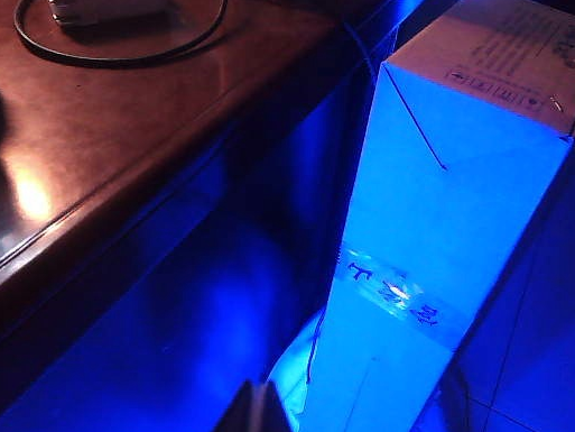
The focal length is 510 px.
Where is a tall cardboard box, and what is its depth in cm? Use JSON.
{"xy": [474, 120], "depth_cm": 29.2}
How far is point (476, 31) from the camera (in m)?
0.34
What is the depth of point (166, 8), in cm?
39.8
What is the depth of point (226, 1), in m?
0.40
